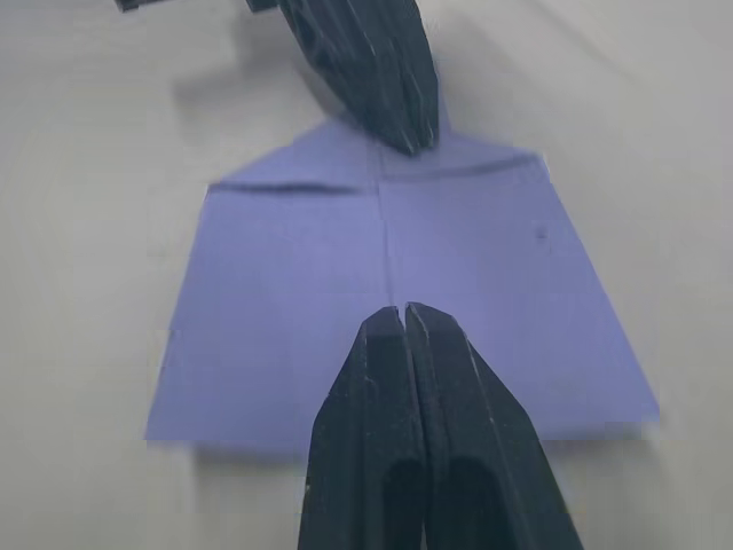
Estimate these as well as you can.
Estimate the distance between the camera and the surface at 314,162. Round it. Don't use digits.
fourteen centimetres
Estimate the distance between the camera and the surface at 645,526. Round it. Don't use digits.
nine centimetres
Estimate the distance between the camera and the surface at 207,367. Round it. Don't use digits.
ten centimetres
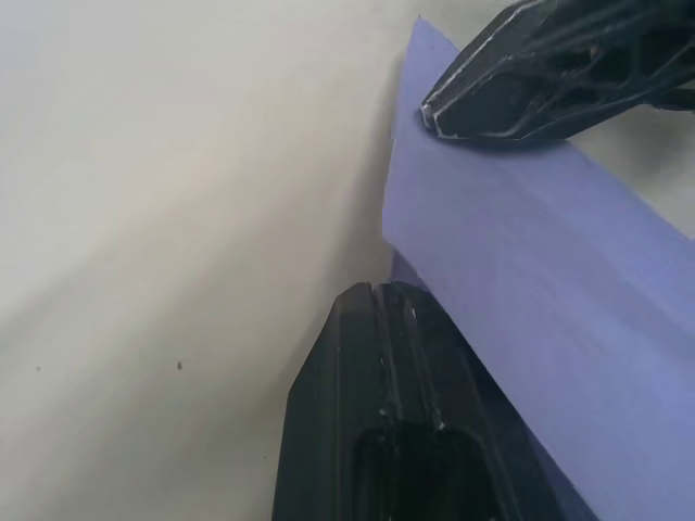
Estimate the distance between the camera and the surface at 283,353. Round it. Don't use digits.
nine centimetres
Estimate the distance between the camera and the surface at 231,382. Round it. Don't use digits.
nine centimetres
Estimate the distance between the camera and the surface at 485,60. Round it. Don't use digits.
eight centimetres
